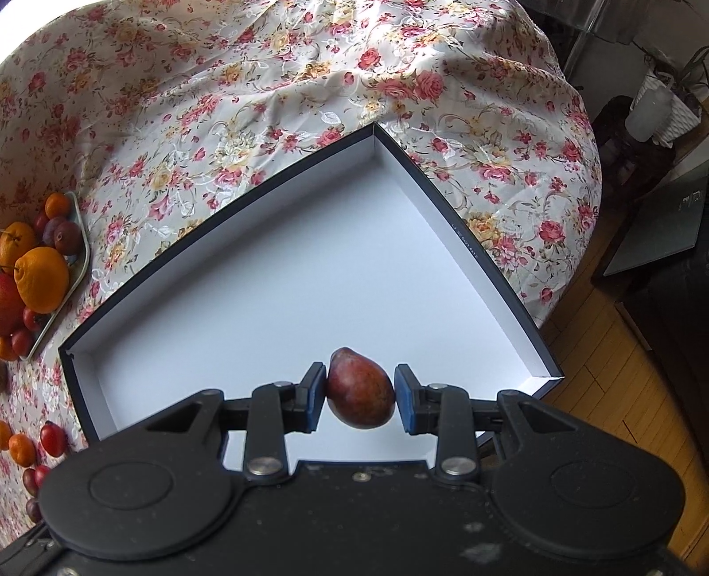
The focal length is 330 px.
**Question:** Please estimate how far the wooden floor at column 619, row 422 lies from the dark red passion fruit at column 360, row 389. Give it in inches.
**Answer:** ~31 inches

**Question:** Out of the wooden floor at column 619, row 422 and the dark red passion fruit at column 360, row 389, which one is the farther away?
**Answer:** The wooden floor is farther.

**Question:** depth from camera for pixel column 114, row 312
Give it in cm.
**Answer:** 21 centimeters.

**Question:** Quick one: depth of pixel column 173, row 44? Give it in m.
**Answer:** It's about 0.27 meters away.

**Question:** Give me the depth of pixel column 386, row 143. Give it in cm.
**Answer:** It's about 22 centimeters away.

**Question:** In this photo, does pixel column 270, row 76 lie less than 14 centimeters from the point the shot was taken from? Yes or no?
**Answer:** No

